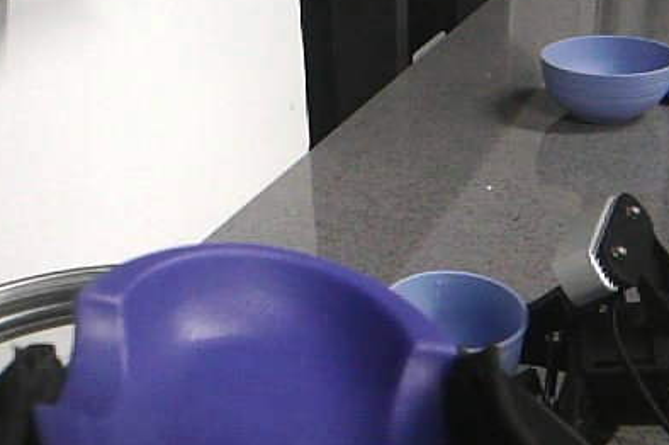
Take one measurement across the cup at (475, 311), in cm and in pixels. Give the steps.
Physical size ~ 7.7 cm
Edge pixels: (410, 276), (523, 337)
Size in the image = sqrt((523 - 410)**2 + (337 - 276)**2) = 128 px
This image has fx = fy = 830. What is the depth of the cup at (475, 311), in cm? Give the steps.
Depth = focal length * physical size / size in the image = 830 * 7.7 / 128 = 49.9 cm
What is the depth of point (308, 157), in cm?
94.3
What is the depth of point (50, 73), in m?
0.588
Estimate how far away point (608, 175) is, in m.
0.840
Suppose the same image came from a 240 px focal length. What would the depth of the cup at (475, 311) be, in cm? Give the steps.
Depth = focal length * physical size / size in the image = 240 * 7.7 / 128 = 14.4 cm
